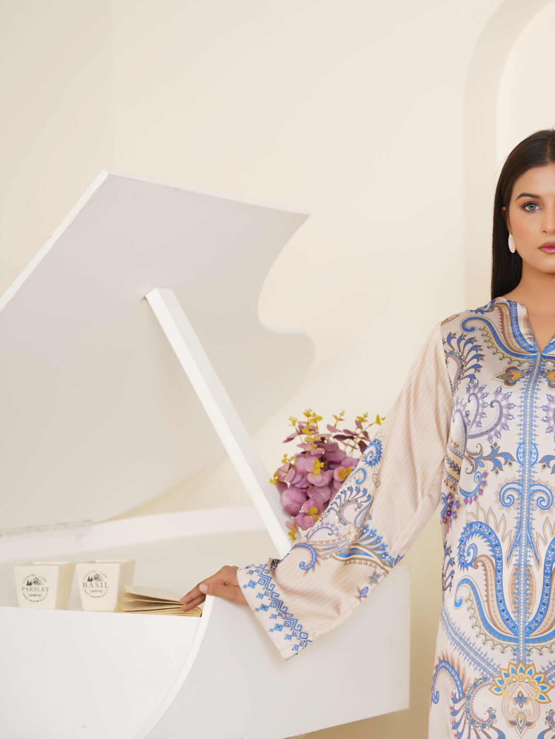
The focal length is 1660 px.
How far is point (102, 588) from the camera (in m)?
2.477
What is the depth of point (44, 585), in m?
2.440
